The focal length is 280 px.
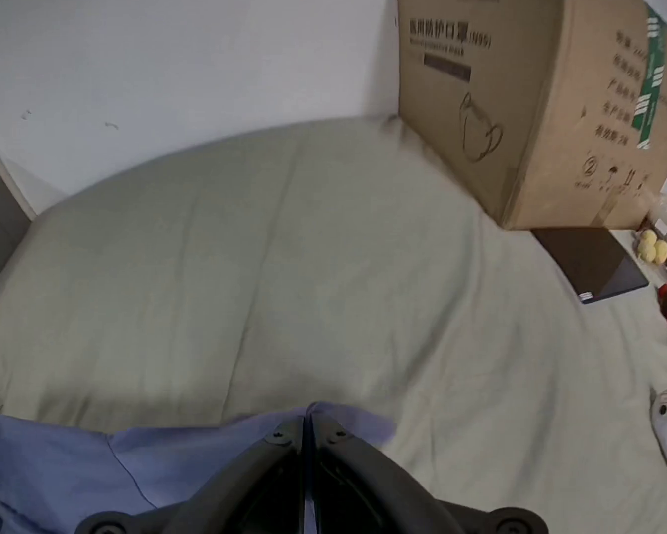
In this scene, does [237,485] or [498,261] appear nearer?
[237,485]

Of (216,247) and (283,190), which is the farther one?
(283,190)

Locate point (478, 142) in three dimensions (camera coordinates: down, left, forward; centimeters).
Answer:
(-23.3, -26.6, 45.0)

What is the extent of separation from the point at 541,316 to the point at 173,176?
32.13 inches

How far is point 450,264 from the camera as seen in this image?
1.226 feet

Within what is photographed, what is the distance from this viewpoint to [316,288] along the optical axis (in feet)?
1.163

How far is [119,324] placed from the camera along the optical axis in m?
0.329

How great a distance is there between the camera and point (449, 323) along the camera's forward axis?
0.311 metres

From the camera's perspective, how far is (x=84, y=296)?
1.223 ft

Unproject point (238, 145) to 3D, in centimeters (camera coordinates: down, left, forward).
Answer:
(-34.1, 25.6, 71.4)

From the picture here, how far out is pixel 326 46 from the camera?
2.168 ft

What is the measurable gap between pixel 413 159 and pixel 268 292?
1.464ft

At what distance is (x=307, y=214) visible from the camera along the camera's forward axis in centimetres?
46.2

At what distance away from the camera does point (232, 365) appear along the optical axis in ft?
0.938

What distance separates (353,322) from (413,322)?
70 mm

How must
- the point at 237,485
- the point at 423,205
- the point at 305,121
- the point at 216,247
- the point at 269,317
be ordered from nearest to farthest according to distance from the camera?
1. the point at 237,485
2. the point at 269,317
3. the point at 216,247
4. the point at 423,205
5. the point at 305,121

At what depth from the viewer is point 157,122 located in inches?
27.94

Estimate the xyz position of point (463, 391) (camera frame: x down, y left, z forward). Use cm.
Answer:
(12.5, -13.7, 25.5)

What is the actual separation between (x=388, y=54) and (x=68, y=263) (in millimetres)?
1012

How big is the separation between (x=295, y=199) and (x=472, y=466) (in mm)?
467

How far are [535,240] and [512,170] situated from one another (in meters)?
0.126

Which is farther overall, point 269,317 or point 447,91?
point 447,91

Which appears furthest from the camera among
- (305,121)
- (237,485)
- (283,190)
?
(305,121)
